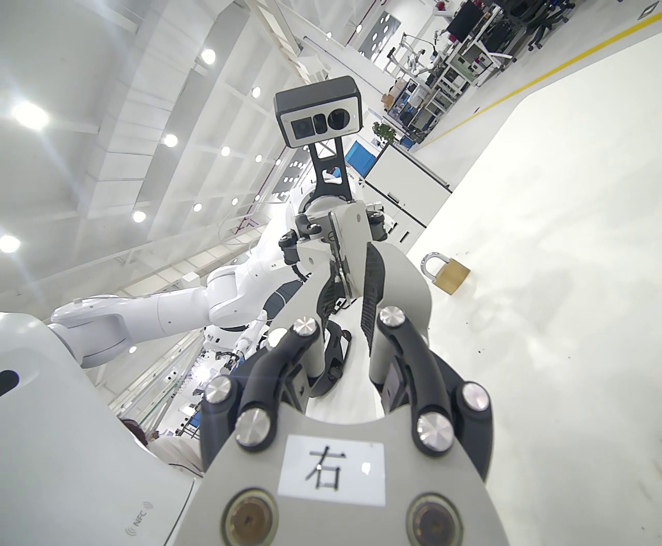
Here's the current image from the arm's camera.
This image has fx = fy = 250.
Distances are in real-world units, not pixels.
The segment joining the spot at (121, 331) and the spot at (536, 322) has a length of 0.63 metres.
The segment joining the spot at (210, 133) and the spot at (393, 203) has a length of 4.08 metres.
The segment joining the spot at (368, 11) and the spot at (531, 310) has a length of 7.73 metres.
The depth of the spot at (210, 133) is 4.45 metres.
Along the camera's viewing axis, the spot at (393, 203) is 2.09 metres out.
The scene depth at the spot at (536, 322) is 0.20 metres.
